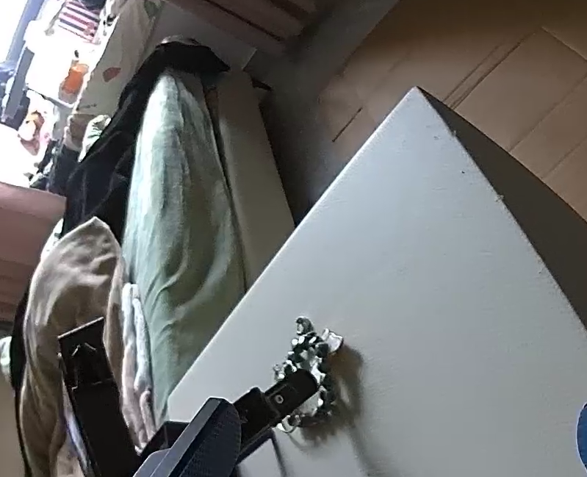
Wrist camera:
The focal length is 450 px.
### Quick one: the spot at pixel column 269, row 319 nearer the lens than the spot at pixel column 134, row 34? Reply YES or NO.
YES

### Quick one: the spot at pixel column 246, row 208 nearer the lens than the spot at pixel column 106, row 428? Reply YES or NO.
NO

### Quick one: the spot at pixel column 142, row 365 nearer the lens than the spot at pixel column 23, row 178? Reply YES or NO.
YES

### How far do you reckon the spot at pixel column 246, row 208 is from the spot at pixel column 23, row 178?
184.5 centimeters

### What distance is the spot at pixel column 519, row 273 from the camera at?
18.0 centimeters

